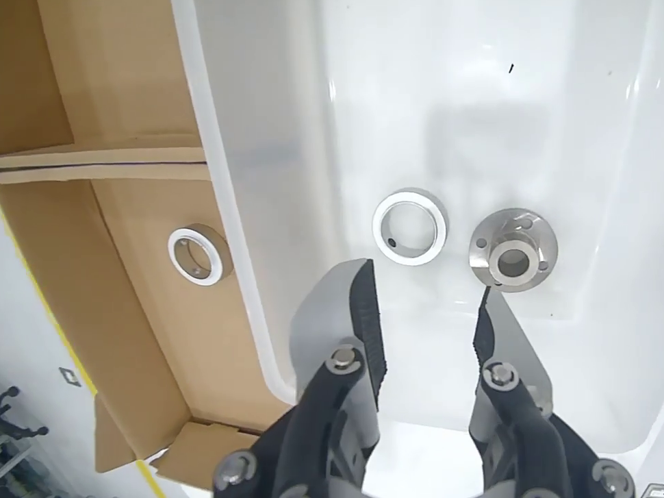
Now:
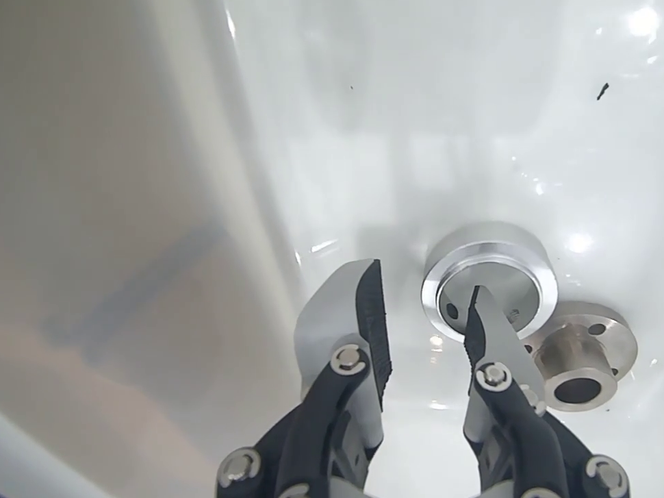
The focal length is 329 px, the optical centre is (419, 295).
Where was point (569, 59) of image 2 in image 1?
[494, 52]
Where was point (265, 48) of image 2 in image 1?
[342, 46]
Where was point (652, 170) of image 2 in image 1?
[547, 113]
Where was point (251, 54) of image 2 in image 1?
[335, 48]
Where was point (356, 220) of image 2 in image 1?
[379, 145]
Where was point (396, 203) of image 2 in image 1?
[402, 134]
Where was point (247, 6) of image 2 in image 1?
[337, 24]
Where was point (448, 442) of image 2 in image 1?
[432, 351]
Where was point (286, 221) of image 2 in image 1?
[337, 146]
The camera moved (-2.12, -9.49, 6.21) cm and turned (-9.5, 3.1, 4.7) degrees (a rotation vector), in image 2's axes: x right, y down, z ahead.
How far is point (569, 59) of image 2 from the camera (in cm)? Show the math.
In image 1: (494, 52)
Lens distortion: too large to triangulate
Depth ~ 8.5 cm
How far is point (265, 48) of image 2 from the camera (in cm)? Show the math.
In image 1: (342, 46)
Lens distortion: too large to triangulate
Depth ~ 9.0 cm
